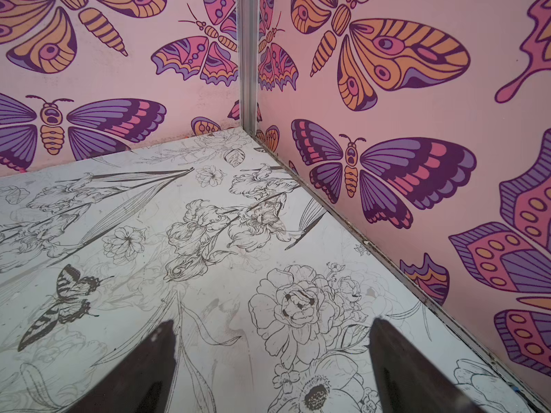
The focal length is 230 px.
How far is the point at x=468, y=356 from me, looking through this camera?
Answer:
around 25.0 centimeters
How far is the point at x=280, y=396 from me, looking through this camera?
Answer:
around 21.4 centimeters
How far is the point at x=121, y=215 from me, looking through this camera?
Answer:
around 35.4 centimeters
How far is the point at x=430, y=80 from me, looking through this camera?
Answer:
around 25.6 centimeters
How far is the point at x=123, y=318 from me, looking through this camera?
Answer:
around 25.0 centimeters
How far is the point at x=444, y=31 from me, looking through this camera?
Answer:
around 23.2 centimeters
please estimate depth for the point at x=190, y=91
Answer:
around 52.4 centimeters
